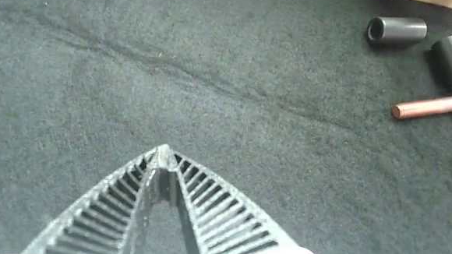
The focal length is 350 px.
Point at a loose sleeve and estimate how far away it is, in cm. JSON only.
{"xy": [397, 29], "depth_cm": 22.1}
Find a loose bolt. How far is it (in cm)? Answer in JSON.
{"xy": [423, 109], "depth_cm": 20.9}
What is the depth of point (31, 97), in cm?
17.1
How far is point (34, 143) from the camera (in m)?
0.162
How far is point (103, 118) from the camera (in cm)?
17.3
